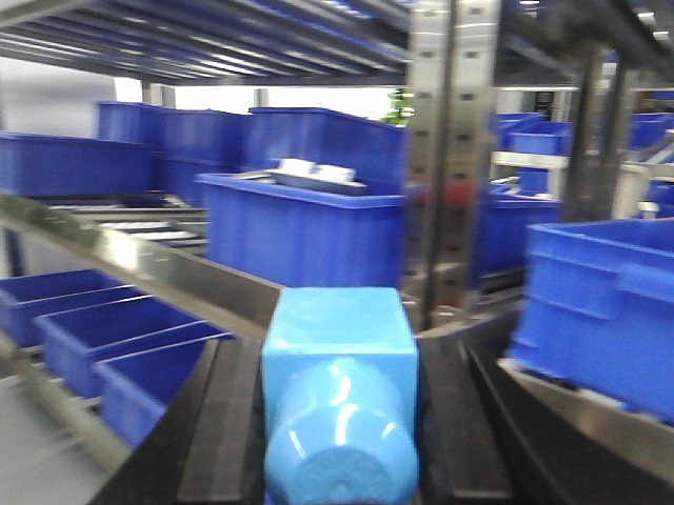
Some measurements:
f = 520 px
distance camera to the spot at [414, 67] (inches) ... 28
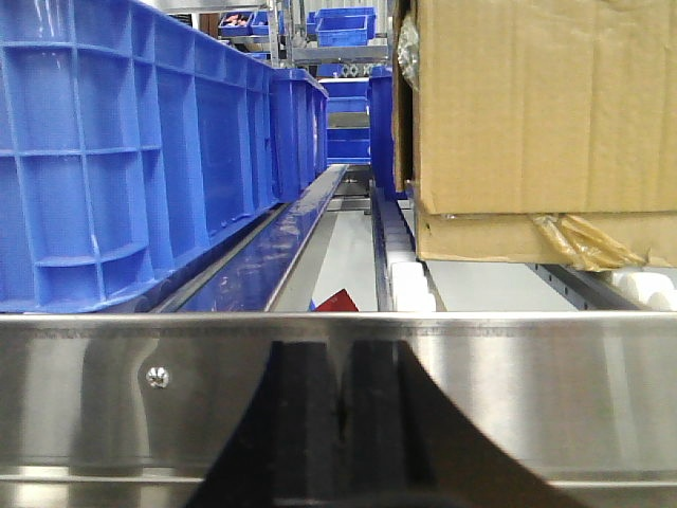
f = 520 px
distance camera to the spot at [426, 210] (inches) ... 14
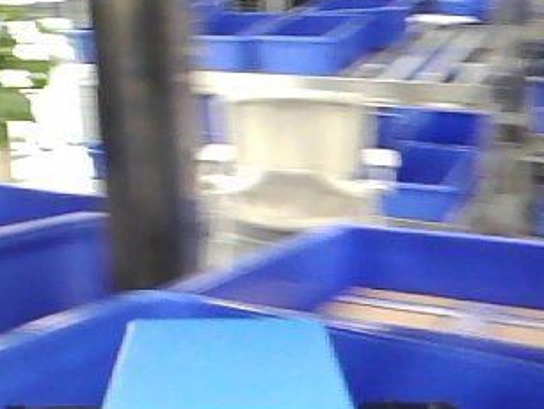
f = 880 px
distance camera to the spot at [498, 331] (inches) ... 35
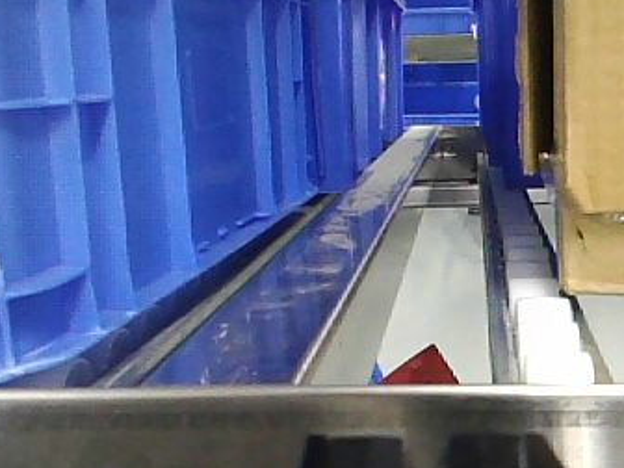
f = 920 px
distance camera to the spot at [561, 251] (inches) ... 15
